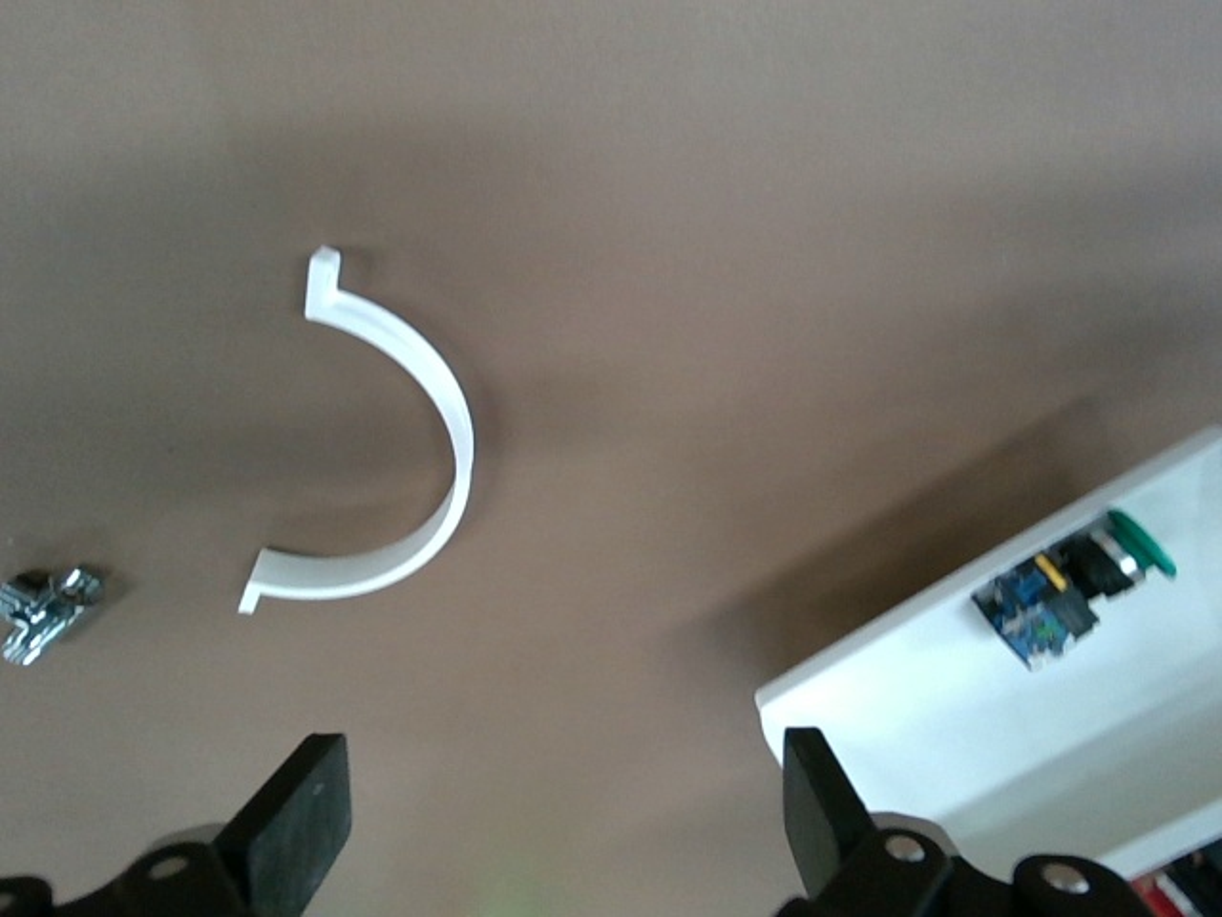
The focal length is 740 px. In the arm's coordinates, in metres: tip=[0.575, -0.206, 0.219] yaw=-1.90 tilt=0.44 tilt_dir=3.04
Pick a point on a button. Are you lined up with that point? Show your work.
Button: at (1070, 583)
Where the gripper would land: (543, 366)
Offset right in the image ≈ 0.226 m
Offset up in the image ≈ -0.074 m
Image right, in the arm's axes = (cos(yaw), sin(yaw)) = (cos(-1.90), sin(-1.90)) = (-0.323, -0.946)
Image up, in the arm's axes = (-sin(yaw), cos(yaw)) = (0.946, -0.323)
Move = offset right · image right + offset up · image up = 0.226 · (-0.323, -0.946) + (-0.074) · (0.946, -0.323) = (-0.143, -0.190) m
New position = tip + move = (0.575, -0.206) + (-0.143, -0.190) = (0.432, -0.396) m
Distance to move = √((-0.143)² + (-0.190)²) = 0.238 m
Lined up (within 0.02 m)? 0.238 ≥ 0.02, so no
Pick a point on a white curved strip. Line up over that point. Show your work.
White curved strip: at (463, 451)
Where the gripper would land: (543, 366)
Offset right in the image ≈ -0.041 m
Offset up in the image ≈ -0.034 m
Image right, in the arm's axes = (cos(yaw), sin(yaw)) = (cos(-1.90), sin(-1.90)) = (-0.323, -0.946)
Image up, in the arm's axes = (-sin(yaw), cos(yaw)) = (0.946, -0.323)
Move = offset right · image right + offset up · image up = -0.041 · (-0.323, -0.946) + (-0.034) · (0.946, -0.323) = (-0.019, 0.050) m
New position = tip + move = (0.575, -0.206) + (-0.019, 0.050) = (0.556, -0.156) m
Distance to move = √((-0.019)² + 0.050²) = 0.053 m
Lined up before the move (within 0.02 m)? 0.053 ≥ 0.02, so no
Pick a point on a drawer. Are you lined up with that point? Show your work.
Drawer: at (953, 717)
Where the gripper would land: (543, 366)
Offset right in the image ≈ 0.221 m
Offset up in the image ≈ -0.201 m
Image right, in the arm's axes = (cos(yaw), sin(yaw)) = (cos(-1.90), sin(-1.90)) = (-0.323, -0.946)
Image up, in the arm's axes = (-sin(yaw), cos(yaw)) = (0.946, -0.323)
Move = offset right · image right + offset up · image up = 0.221 · (-0.323, -0.946) + (-0.201) · (0.946, -0.323) = (-0.262, -0.144) m
New position = tip + move = (0.575, -0.206) + (-0.262, -0.144) = (0.313, -0.350) m
Distance to move = √((-0.262)² + (-0.144)²) = 0.299 m
Lined up (within 0.02 m)? 0.299 ≥ 0.02, so no
